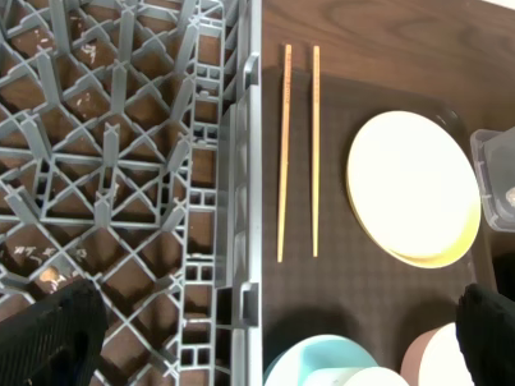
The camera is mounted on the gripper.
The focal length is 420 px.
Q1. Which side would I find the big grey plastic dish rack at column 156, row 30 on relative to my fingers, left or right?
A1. left

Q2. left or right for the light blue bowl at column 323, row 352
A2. right

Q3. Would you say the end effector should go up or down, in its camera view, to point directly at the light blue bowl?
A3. down

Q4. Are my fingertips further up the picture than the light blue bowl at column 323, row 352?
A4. yes

